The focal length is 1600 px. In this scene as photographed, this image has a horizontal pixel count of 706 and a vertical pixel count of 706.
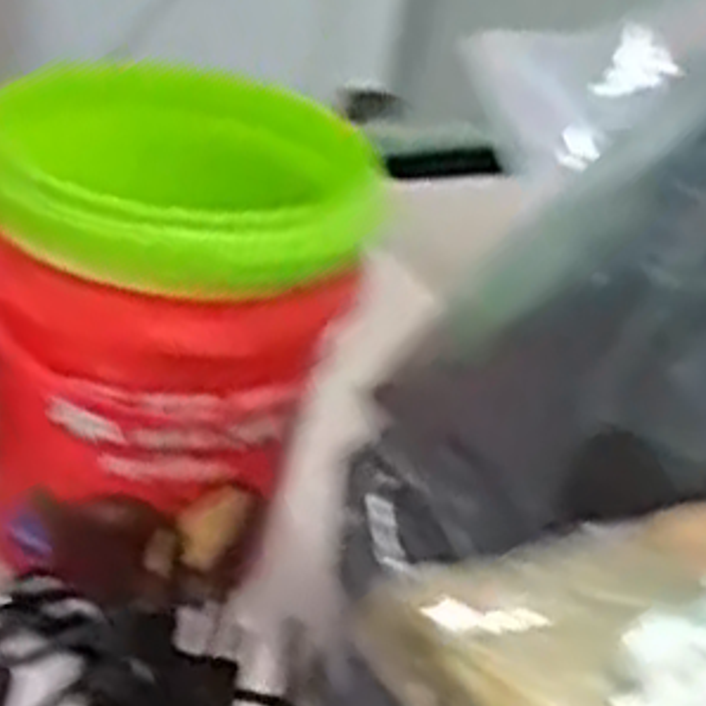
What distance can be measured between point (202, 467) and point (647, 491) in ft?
0.52

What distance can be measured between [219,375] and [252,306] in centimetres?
2.5

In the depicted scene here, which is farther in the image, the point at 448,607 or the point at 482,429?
the point at 482,429

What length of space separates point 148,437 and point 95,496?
31 mm

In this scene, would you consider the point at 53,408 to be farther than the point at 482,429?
Yes

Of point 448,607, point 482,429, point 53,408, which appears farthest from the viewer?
point 53,408

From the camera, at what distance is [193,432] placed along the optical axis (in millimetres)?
509

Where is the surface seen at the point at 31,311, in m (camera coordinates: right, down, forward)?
(-0.099, -0.013, 0.491)

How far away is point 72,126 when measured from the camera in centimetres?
56.9

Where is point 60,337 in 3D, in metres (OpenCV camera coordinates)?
(-0.090, -0.005, 0.491)

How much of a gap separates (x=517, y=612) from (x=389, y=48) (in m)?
1.56

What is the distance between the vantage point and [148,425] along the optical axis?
1.655 ft

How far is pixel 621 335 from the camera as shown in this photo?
1.296ft

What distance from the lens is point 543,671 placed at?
1.076ft

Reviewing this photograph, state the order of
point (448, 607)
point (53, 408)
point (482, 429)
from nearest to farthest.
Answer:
point (448, 607) → point (482, 429) → point (53, 408)

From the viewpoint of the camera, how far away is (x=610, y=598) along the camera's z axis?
0.35 metres

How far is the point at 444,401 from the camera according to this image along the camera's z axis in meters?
0.48

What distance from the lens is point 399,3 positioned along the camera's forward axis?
1834 mm

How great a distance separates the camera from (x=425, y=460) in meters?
0.49

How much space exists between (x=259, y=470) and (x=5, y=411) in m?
0.09

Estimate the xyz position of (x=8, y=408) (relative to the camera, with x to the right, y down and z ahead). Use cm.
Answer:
(-11.5, 1.8, 52.6)

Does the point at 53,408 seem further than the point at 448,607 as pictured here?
Yes
